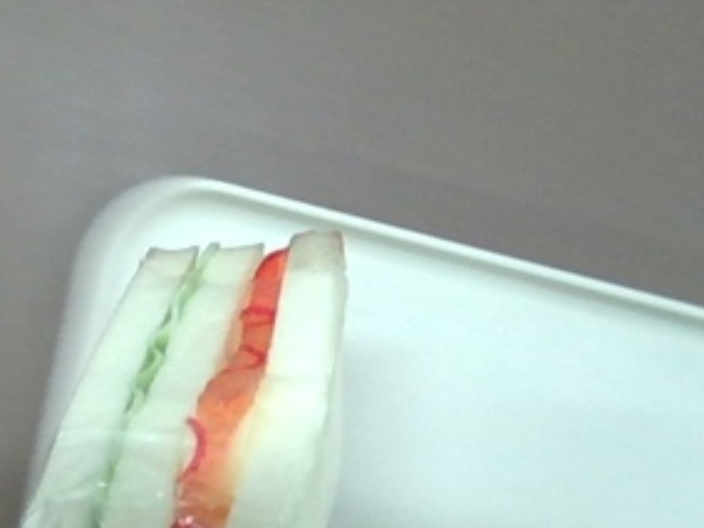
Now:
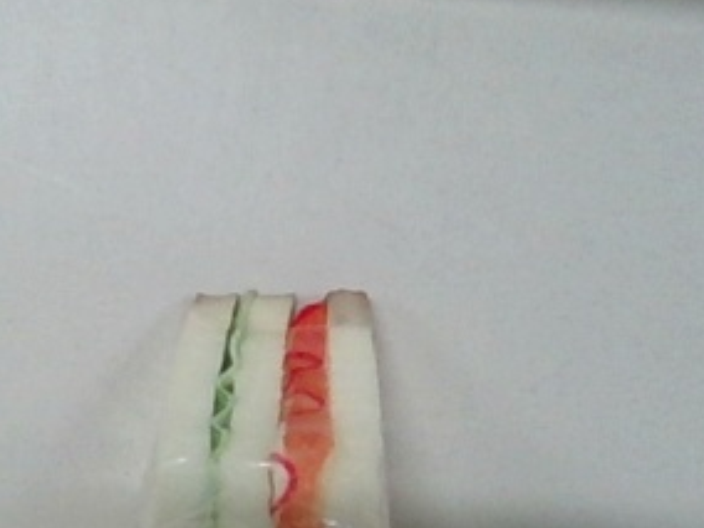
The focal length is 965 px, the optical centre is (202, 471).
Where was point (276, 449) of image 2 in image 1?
moved
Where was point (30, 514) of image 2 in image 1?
out of view
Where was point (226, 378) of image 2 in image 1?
moved
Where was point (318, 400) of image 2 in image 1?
moved
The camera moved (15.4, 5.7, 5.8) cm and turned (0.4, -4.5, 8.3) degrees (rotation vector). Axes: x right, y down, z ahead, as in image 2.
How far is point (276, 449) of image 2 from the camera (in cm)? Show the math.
In image 1: it moved, so can't triangulate
Depth ~ 21.3 cm
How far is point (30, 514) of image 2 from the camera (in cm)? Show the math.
In image 1: out of view, so can't triangulate
Depth ~ 26.4 cm
